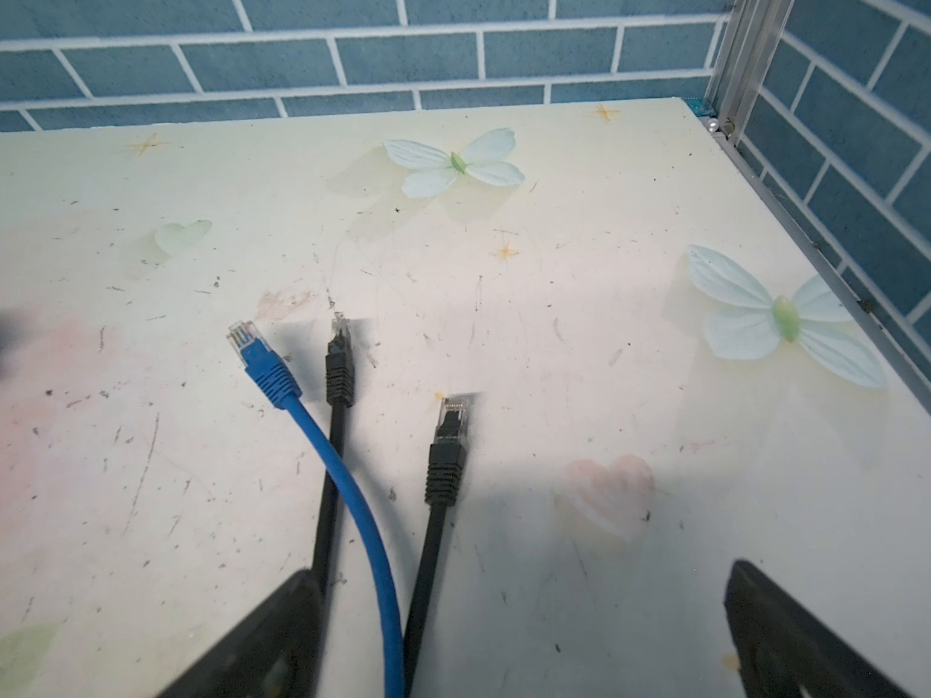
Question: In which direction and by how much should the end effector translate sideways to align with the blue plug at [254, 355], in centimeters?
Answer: Left: 11 cm.

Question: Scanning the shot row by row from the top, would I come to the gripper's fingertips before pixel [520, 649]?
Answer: Yes.

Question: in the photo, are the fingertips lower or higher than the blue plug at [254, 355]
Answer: Lower.

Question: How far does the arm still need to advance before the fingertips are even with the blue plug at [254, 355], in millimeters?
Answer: About 97 mm.

